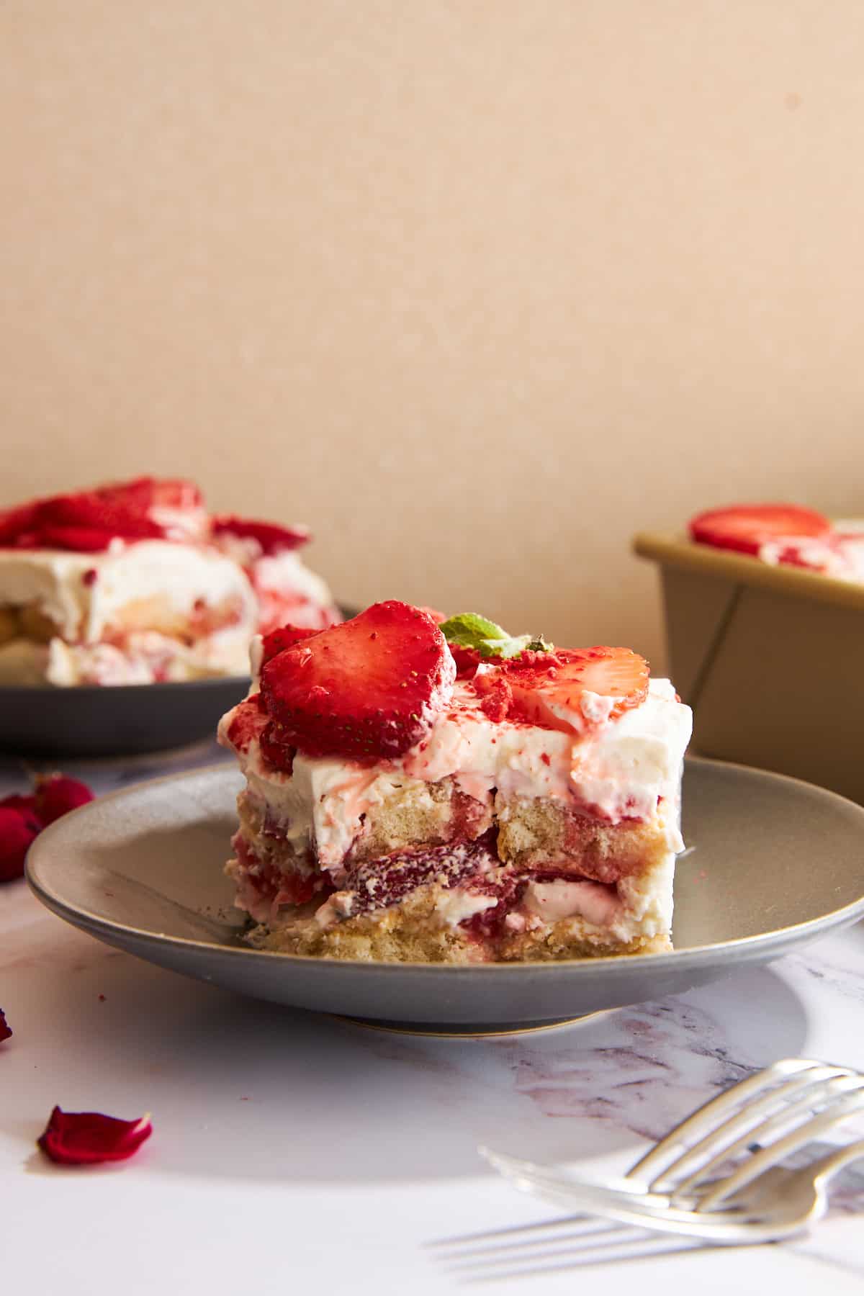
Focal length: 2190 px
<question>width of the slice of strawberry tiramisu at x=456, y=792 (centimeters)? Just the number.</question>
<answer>7.4</answer>
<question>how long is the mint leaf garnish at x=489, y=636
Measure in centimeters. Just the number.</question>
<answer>2.1</answer>
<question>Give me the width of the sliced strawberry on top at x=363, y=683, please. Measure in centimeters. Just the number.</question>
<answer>3.2</answer>
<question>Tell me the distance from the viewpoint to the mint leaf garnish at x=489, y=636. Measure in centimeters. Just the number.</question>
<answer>40.7</answer>
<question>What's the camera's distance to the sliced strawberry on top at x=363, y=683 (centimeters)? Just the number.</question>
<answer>36.8</answer>
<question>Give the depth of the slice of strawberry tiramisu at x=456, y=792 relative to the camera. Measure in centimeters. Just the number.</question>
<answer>37.1</answer>
